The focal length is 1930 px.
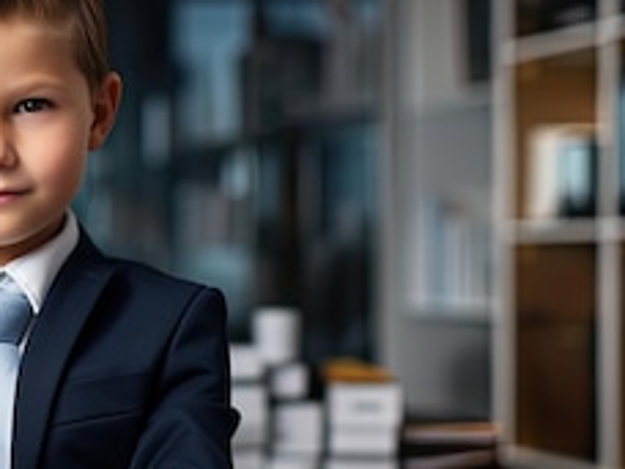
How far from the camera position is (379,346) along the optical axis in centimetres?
556

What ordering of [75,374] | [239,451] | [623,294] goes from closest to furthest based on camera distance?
[75,374] < [239,451] < [623,294]

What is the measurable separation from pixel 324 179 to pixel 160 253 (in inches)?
20.5

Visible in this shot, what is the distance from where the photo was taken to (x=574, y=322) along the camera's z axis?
15.8 ft

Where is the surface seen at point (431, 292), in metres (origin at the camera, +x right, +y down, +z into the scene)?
(0.33, 0.16, 5.45)

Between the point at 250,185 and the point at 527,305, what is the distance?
94 centimetres

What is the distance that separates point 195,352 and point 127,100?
155 inches

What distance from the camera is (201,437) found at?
1.46 meters

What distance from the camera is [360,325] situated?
556 centimetres

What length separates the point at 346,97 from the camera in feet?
18.1

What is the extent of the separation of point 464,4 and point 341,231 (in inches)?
28.6

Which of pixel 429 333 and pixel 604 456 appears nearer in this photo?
pixel 604 456

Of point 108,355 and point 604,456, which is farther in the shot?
point 604,456

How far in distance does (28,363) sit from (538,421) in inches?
143

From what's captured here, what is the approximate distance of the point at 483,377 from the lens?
17.5 feet

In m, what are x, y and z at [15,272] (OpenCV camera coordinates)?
(-0.23, 0.03, 1.47)

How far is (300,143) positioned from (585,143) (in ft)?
3.37

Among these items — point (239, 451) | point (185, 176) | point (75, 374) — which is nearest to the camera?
point (75, 374)

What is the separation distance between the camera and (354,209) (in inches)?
218

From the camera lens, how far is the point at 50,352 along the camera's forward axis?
144 cm

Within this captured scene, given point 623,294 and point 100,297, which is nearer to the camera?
point 100,297

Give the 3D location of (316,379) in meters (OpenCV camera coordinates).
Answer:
(0.01, 0.23, 3.06)

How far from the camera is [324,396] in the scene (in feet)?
9.62
